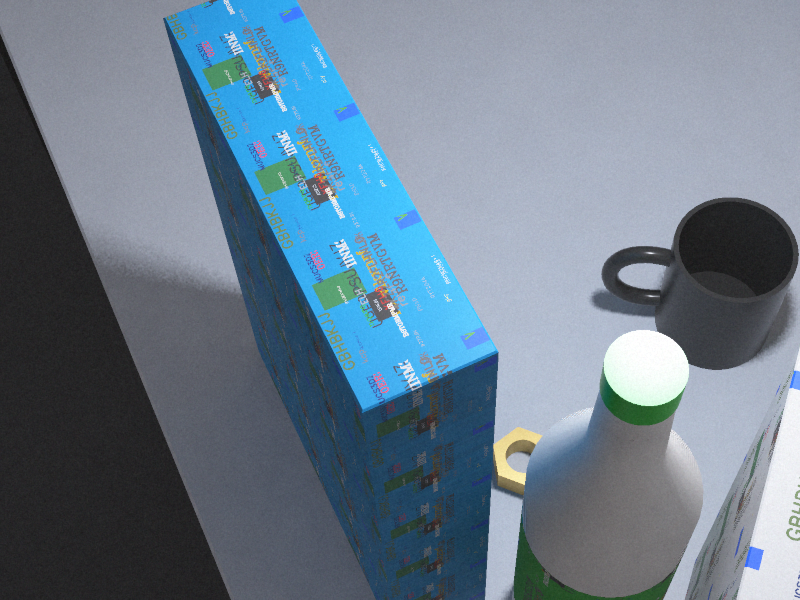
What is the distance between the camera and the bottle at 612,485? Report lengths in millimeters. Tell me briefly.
530 millimeters.
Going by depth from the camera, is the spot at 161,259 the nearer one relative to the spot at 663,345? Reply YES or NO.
NO
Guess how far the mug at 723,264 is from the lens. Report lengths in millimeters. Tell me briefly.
That's 827 millimeters.
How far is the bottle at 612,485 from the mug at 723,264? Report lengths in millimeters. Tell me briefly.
332 millimeters
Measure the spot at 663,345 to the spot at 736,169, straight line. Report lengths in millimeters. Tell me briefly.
About 428 millimeters, straight-line.
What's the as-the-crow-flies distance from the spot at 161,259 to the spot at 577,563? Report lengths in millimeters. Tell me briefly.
Around 398 millimeters.
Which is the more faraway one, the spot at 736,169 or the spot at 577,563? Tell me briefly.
The spot at 736,169.
